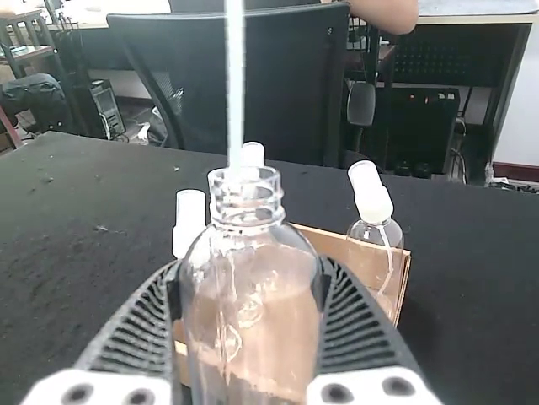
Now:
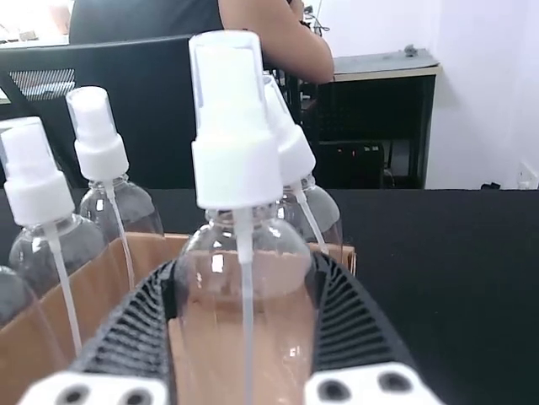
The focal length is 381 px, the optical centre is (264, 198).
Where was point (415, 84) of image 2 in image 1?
[508, 30]
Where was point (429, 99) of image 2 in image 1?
[520, 48]
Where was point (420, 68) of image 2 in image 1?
[516, 15]
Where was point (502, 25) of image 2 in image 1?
out of view
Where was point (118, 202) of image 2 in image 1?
hidden
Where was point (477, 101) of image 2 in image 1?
out of view
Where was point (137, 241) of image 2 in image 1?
hidden
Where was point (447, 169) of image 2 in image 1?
[526, 124]
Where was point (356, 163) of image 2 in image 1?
[429, 111]
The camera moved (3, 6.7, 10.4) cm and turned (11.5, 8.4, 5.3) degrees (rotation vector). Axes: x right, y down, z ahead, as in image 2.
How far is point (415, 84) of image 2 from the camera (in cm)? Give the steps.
Same point in image 1: (508, 30)
Lens distortion: small
With the camera's turn undone = (508, 30) rotated by (-11.5, -8.4, -5.3) degrees = (412, 107)
Disparity in y = 107 - 84 = 23 px
Pixels from centre = 107 - 198 = -91 px
Depth = (focal length * move down - pixels from centre * move ahead) / disparity = (381 * 6.7 - (-91) * 10.4) / 23 = (2552.7 - (-946.4)) / 23 = 3499.1 / 23 = 152.1 cm
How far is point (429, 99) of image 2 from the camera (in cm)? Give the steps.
Same point in image 1: (520, 48)
Lens distortion: small
With the camera's turn undone = (520, 48) rotated by (-11.5, -8.4, -5.3) degrees = (425, 121)
Disparity in y = 121 - 99 = 22 px
Pixels from centre = 121 - 198 = -77 px
Depth = (focal length * move down - pixels from centre * move ahead) / disparity = (381 * 6.7 - (-77) * 10.4) / 22 = (2552.7 - (-800.8)) / 22 = 3353.5 / 22 = 152.4 cm
